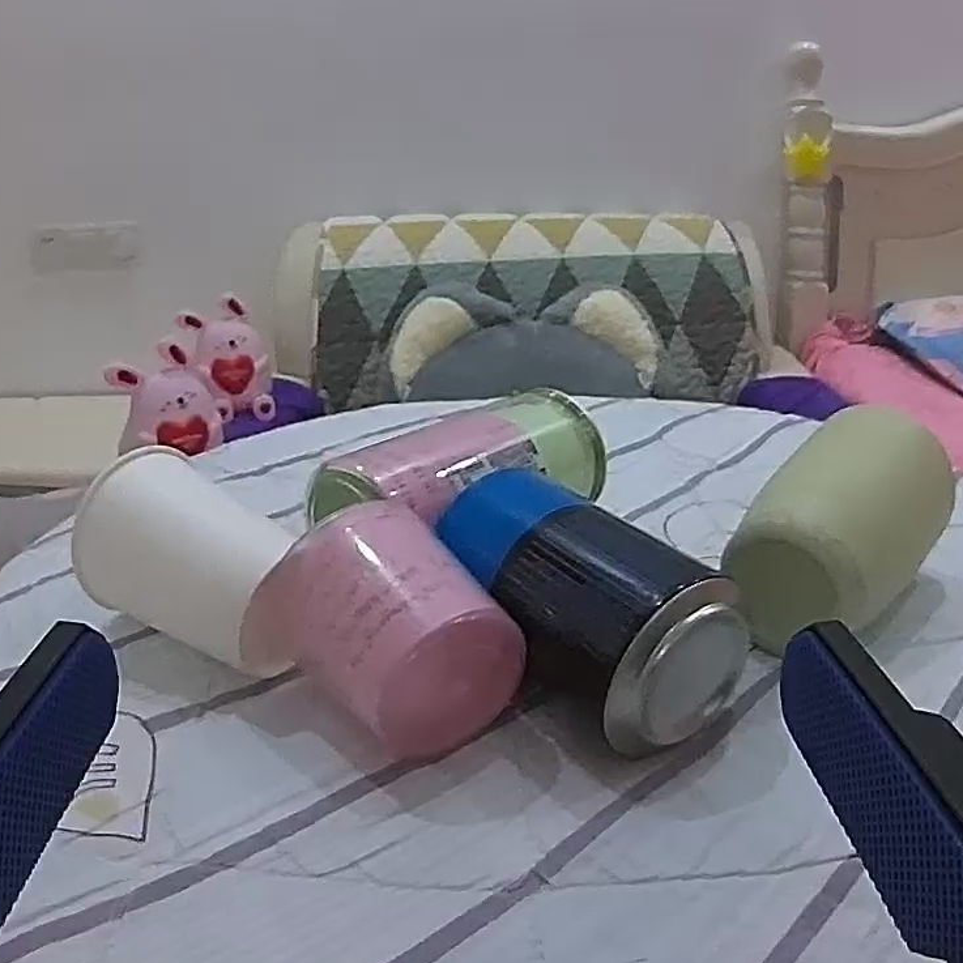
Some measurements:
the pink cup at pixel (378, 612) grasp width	5.6 centimeters
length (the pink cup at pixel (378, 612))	8.5 centimeters
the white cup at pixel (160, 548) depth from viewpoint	27.0 centimeters
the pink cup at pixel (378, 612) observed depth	22.9 centimeters
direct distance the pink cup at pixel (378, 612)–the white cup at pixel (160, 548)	9.1 centimeters
